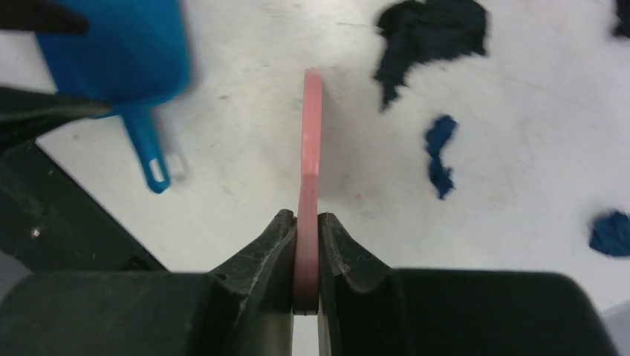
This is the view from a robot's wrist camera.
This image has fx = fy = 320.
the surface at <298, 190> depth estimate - 307 millimeters
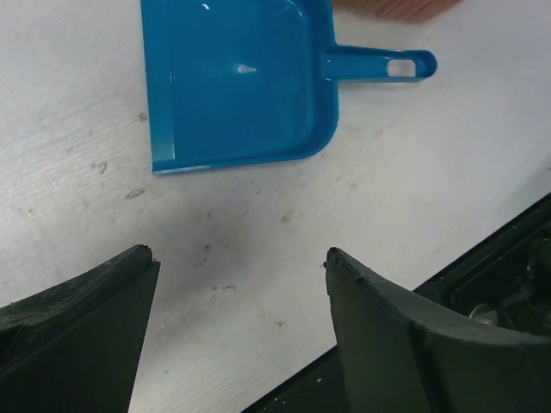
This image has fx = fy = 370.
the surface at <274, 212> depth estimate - 244 millimeters
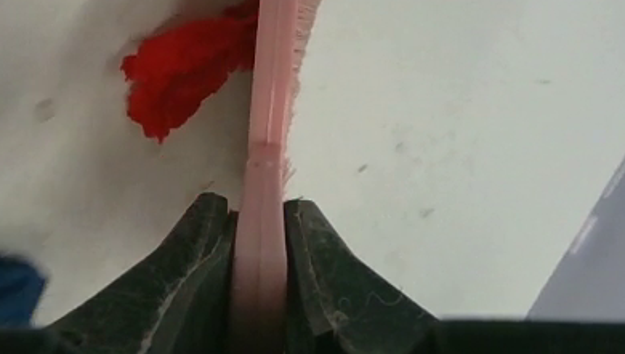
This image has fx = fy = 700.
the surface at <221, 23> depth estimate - 236 millimeters
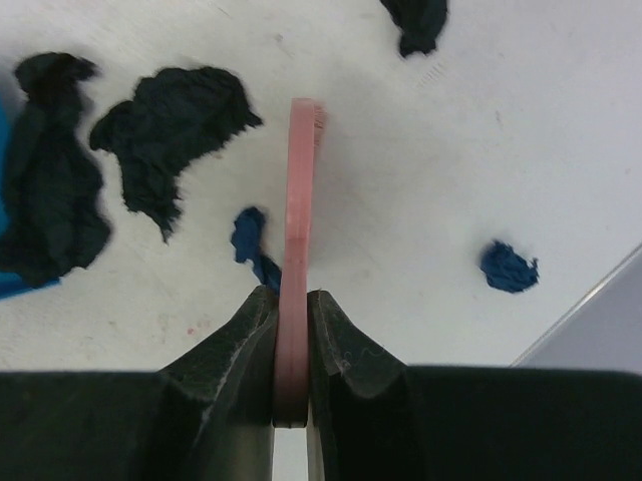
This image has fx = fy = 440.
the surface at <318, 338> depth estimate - 93 millimeters
